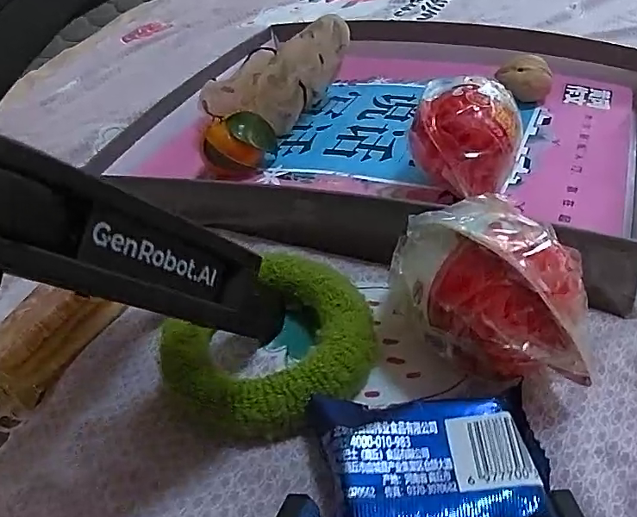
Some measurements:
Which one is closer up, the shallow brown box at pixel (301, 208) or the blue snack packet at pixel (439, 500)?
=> blue snack packet
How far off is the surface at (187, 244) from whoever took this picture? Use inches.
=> 4.4
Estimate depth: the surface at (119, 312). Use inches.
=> 8.9
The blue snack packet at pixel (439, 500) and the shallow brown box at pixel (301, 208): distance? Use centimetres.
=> 14.1
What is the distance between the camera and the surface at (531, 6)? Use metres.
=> 0.464
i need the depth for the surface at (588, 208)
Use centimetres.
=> 21.8
